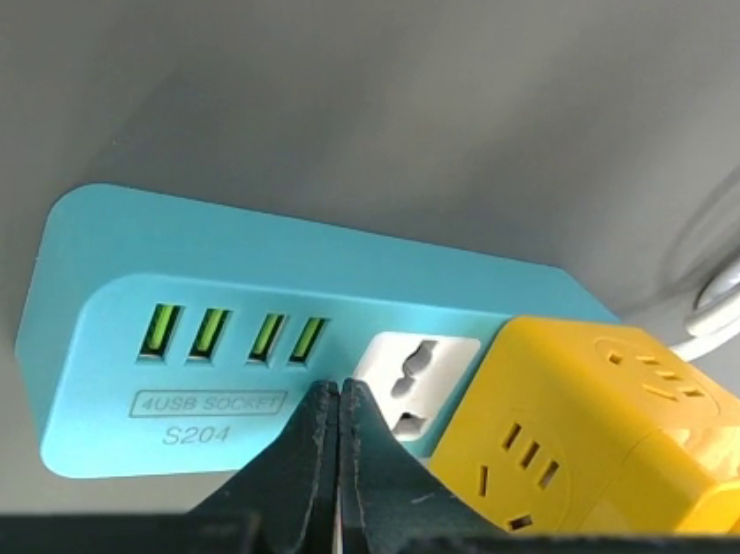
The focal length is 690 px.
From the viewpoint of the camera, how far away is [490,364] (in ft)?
0.555

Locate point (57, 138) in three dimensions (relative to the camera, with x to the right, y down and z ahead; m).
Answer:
(-0.057, -0.025, 0.124)

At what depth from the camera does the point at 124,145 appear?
0.131 metres

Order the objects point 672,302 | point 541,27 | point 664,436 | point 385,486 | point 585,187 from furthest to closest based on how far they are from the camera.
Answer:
point 672,302, point 585,187, point 541,27, point 664,436, point 385,486

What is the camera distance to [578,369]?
153 millimetres

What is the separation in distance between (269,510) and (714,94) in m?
0.187

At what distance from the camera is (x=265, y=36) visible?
5.23 inches

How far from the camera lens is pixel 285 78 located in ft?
0.458

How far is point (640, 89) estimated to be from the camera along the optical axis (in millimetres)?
190

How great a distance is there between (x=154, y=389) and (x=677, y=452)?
0.101m

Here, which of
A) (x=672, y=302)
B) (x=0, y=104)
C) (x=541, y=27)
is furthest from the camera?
(x=672, y=302)

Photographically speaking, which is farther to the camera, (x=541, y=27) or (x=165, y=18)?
(x=541, y=27)

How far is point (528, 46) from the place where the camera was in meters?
0.164

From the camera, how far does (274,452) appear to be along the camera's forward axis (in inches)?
3.97

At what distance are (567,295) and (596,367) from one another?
0.049m

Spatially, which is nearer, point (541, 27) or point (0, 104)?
point (0, 104)

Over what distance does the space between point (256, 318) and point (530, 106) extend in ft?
0.299

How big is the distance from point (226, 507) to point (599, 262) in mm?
178

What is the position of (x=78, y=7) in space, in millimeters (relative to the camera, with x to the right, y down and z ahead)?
(-49, -45, 114)

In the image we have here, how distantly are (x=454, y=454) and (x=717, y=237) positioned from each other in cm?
14.3

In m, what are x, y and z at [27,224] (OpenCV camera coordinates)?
(-0.067, -0.010, 0.131)

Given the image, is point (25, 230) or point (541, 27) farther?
point (541, 27)

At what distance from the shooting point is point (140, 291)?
4.54 inches
